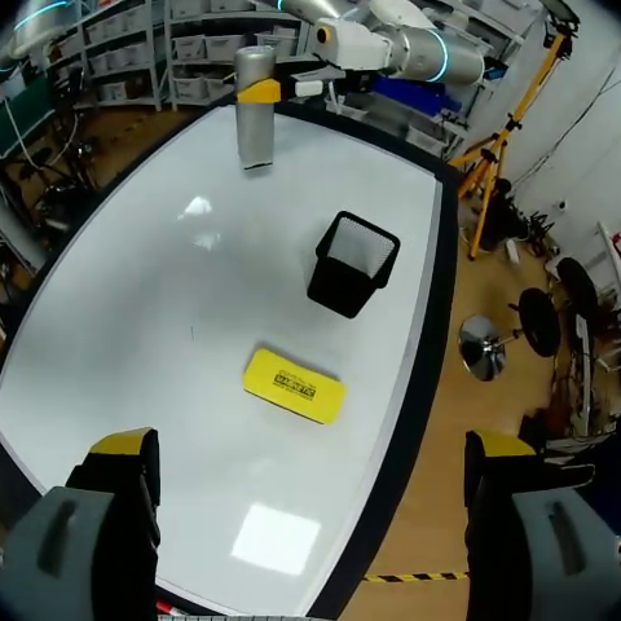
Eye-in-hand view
What's the actual width across the yellow magnetic eraser @ (293, 387) (mm)? Leave out the unit.
48

How long is the yellow magnetic eraser @ (293, 387), measured along its longest visible side (mm)? Leave out the unit.
109

distance camera the yellow magnetic eraser @ (293, 387)
Give it in mm. Leave out the unit.
283

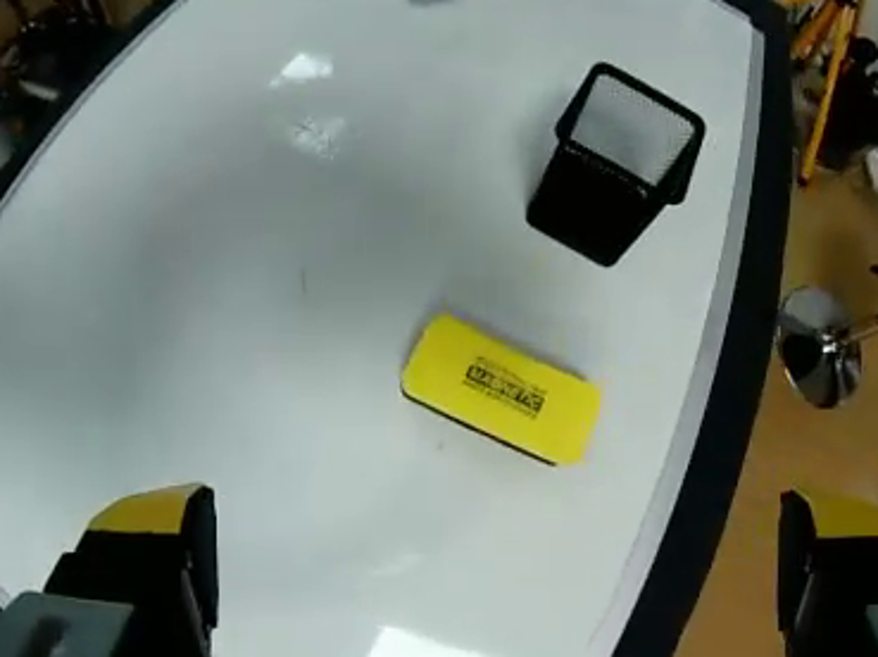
distance camera the yellow magnetic eraser @ (472, 377)
Give it in mm. Leave out the unit.
272

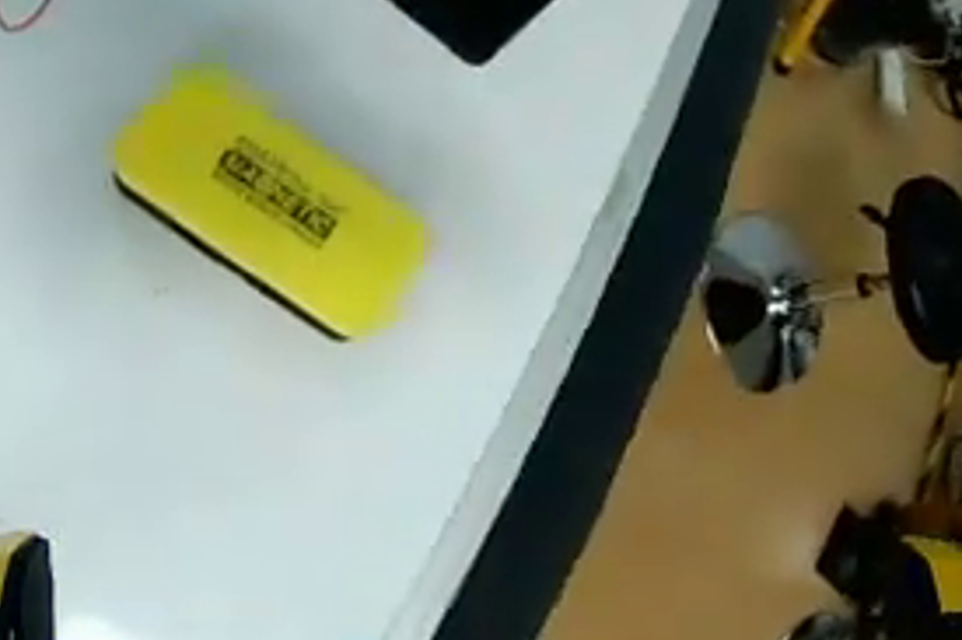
distance camera the yellow eraser @ (229, 173)
Give it in mm. Leave out the unit.
236

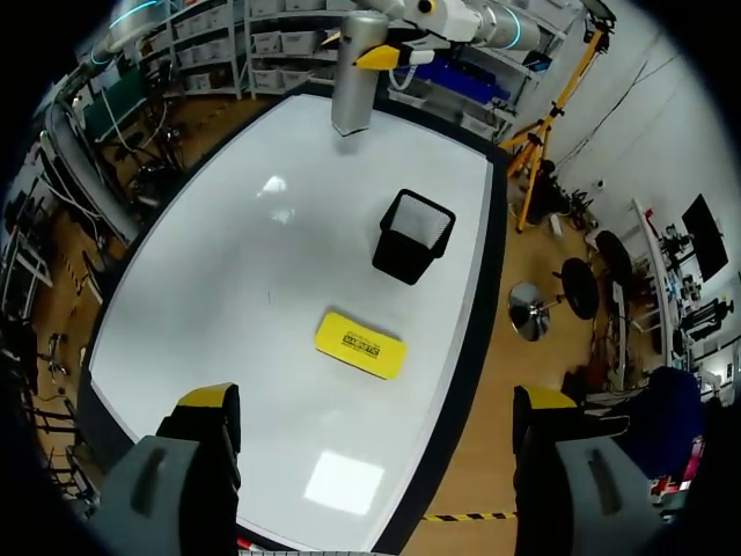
distance camera the yellow magnetic eraser @ (359, 346)
Give it in mm. Leave out the unit.
283

